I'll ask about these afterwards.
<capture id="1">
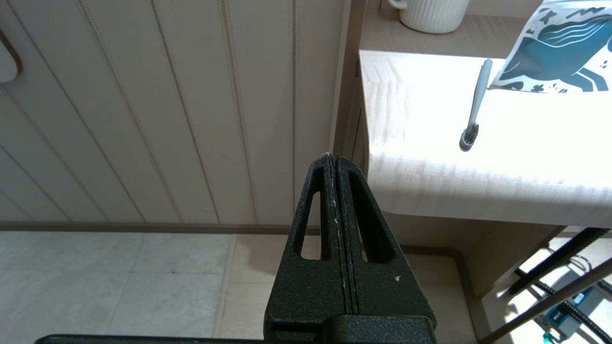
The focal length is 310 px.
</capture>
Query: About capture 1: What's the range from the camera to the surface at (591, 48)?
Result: 0.314 m
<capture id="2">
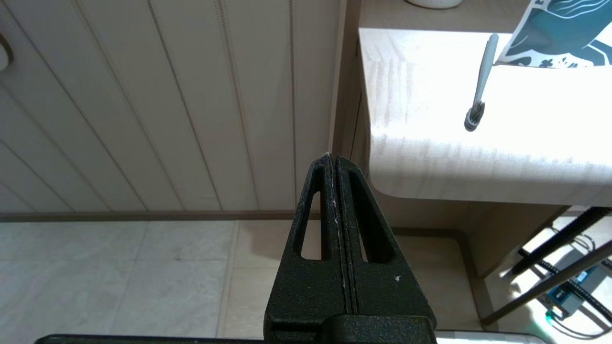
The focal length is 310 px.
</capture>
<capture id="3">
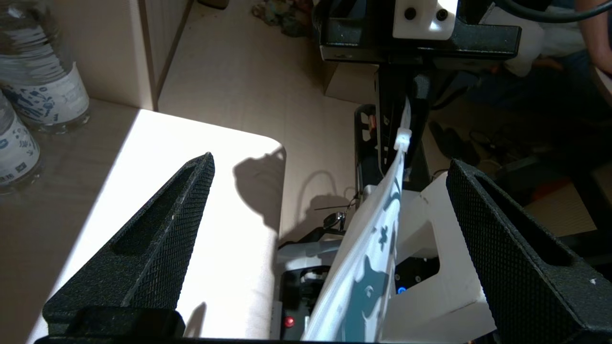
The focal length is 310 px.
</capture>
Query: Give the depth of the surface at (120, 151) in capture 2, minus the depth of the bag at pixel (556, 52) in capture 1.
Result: 0.543 m
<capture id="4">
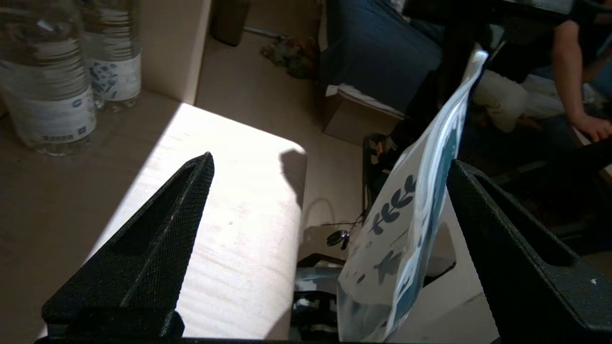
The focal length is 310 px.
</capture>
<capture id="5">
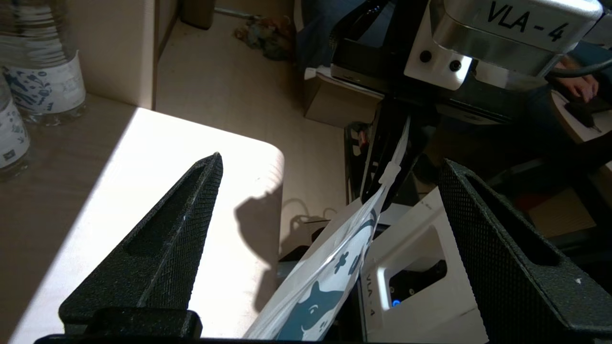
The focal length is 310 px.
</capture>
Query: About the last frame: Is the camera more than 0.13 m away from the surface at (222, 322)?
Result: yes
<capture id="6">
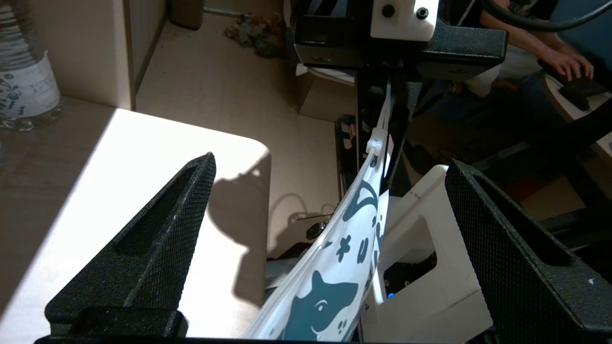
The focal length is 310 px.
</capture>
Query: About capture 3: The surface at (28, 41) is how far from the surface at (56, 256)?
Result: 0.203 m
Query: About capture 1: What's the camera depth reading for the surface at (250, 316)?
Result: 0.963 m
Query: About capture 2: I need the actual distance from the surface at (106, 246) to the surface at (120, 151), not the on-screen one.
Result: 0.451 m
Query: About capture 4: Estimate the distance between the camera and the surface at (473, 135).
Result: 1.645 m
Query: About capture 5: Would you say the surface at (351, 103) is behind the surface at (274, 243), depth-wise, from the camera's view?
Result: yes
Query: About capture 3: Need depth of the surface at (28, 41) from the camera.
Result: 0.281 m
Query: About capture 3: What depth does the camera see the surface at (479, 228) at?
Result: 0.103 m
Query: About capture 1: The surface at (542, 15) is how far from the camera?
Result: 0.286 m
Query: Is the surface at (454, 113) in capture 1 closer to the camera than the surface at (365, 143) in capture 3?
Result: yes
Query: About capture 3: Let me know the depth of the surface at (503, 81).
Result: 1.513 m
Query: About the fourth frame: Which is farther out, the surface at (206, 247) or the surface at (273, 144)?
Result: the surface at (273, 144)
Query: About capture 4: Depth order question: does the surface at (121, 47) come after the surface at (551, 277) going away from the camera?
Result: yes
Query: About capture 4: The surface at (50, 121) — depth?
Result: 0.296 m
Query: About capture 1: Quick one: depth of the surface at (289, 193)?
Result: 0.940 m
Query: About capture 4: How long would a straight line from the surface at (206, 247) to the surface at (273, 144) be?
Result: 0.195 m
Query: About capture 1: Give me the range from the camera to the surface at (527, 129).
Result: 0.297 m
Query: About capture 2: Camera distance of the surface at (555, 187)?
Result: 0.284 m
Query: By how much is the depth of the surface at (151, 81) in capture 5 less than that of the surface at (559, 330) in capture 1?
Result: 0.479 m
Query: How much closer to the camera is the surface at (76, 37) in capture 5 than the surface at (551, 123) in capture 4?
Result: 1.264 m
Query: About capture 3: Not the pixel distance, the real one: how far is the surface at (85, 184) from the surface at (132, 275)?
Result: 0.344 m
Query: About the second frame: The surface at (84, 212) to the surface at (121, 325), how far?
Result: 0.466 m
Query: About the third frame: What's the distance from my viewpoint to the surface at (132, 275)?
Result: 0.070 m
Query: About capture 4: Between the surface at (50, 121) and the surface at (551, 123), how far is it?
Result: 2.006 m
